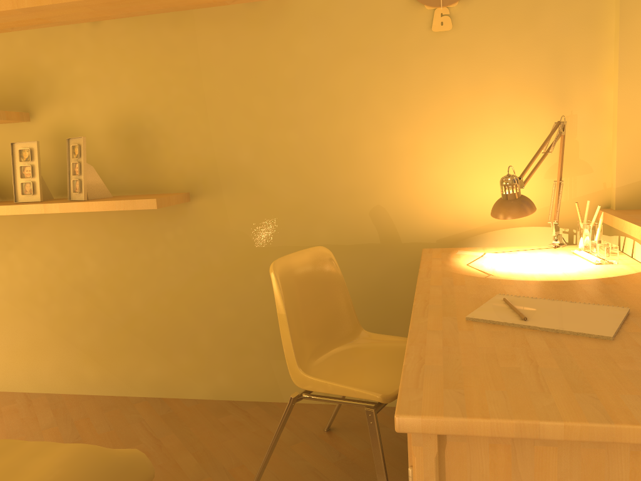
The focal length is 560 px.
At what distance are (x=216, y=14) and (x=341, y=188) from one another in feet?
2.90

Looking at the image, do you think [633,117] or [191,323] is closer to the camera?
[633,117]

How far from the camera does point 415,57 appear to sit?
2.17m

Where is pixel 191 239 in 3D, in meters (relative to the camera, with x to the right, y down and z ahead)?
(-0.58, 0.00, 2.49)

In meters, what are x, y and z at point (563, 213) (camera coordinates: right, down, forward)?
(0.94, -0.10, 2.15)

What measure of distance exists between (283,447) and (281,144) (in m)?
1.22

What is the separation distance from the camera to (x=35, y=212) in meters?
2.29

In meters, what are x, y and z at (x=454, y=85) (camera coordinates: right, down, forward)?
(0.52, -0.60, 2.15)

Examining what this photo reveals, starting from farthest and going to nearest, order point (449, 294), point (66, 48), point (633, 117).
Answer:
point (66, 48) > point (633, 117) > point (449, 294)

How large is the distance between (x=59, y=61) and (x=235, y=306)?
135 centimetres

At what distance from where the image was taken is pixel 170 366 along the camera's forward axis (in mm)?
2625

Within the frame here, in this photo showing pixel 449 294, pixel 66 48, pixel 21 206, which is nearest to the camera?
pixel 449 294

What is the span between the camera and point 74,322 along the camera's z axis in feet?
8.84

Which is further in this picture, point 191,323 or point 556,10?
point 191,323

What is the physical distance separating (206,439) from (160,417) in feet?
1.08

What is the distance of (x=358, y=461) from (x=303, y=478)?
0.72 ft

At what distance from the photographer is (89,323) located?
8.79ft

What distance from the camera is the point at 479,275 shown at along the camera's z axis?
168cm

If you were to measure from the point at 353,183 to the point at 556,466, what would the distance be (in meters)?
1.59

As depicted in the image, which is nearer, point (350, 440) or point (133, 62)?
point (350, 440)

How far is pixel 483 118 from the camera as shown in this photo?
2.15 m

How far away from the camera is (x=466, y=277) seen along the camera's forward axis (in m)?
1.66

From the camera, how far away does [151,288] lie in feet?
8.45
